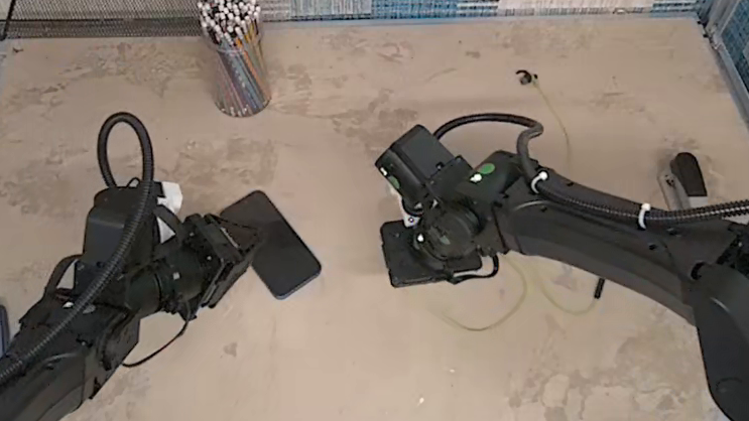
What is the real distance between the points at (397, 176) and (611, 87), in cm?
55.4
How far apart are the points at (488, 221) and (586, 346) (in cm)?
35.9
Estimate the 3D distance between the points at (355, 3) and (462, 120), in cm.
42.2
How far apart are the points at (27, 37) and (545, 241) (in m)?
0.94
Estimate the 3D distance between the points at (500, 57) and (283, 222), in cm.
44.3
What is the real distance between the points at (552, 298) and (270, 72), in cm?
52.1
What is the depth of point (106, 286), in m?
0.61
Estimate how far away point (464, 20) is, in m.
1.28
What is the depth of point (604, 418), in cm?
85.2
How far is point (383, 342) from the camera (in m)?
0.90
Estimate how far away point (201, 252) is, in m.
0.76
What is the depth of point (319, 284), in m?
0.95
